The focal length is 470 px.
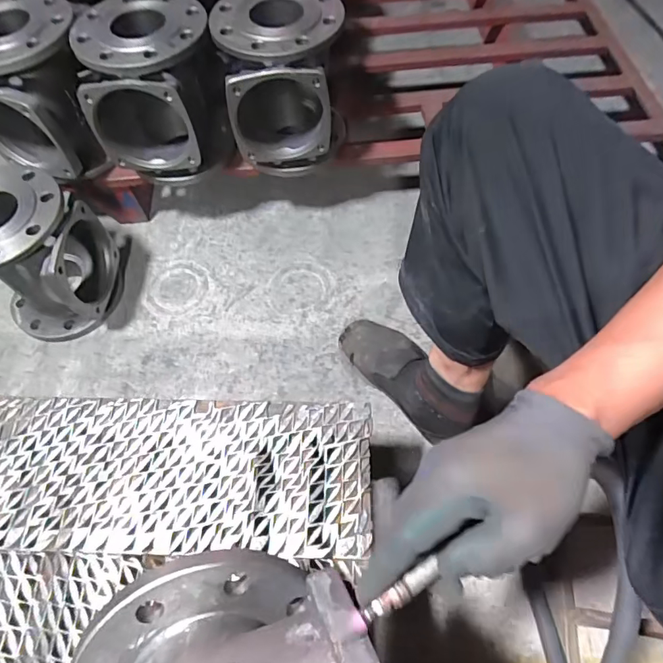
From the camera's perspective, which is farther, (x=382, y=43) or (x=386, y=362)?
(x=382, y=43)

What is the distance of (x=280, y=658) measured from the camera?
0.992ft

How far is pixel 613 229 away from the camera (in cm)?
35.6

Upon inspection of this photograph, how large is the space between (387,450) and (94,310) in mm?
520

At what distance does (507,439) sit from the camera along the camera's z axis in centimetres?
30.1

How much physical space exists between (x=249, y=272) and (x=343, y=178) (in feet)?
0.923

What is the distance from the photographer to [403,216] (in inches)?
37.29

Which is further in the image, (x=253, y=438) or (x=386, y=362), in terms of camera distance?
(x=386, y=362)

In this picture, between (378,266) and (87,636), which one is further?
(378,266)

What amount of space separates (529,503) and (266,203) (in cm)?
83.8

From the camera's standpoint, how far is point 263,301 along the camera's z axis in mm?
869

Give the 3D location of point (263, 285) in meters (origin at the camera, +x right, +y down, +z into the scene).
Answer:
(-0.128, -0.086, 0.885)

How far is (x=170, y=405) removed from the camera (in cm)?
55.6

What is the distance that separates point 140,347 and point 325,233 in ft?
1.332

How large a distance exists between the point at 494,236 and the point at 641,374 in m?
0.157

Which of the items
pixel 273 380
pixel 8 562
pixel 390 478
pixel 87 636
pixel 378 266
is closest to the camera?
pixel 87 636

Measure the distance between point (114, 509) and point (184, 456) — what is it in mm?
86

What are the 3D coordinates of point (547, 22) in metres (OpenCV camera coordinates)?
(0.512, -0.732, 1.106)

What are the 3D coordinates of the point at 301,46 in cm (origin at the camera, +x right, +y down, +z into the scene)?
(-4.1, -39.6, 65.1)

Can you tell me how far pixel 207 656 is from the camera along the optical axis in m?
0.320

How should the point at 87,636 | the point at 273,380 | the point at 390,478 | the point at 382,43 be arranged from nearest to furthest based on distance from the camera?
the point at 87,636 < the point at 390,478 < the point at 273,380 < the point at 382,43

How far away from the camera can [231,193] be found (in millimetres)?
988

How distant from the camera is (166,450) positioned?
0.538 meters
